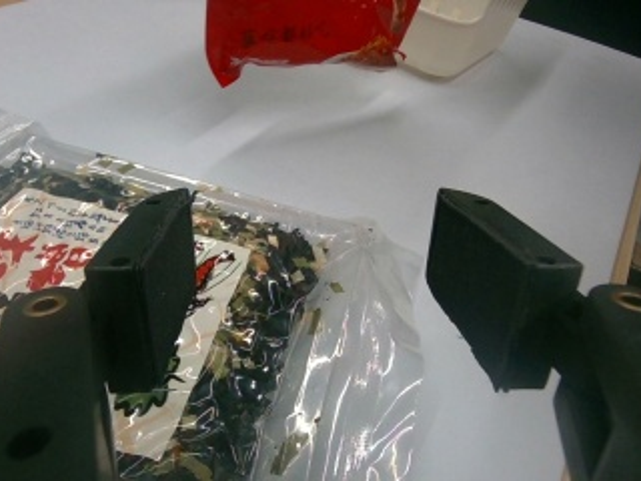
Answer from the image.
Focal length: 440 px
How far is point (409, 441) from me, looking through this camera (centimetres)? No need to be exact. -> 16
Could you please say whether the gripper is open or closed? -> The gripper is open.
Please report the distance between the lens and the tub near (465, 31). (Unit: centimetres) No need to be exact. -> 34
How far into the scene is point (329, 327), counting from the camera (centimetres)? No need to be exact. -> 18
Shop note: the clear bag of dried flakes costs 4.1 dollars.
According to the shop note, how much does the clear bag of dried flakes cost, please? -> It costs 4.1 dollars.
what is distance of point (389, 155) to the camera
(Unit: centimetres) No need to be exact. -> 30
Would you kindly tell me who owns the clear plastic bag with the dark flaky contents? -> I'm sorry, but the photo can't show who owns the bag.
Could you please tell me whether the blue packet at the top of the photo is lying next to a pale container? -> Yes, but the packet is red.
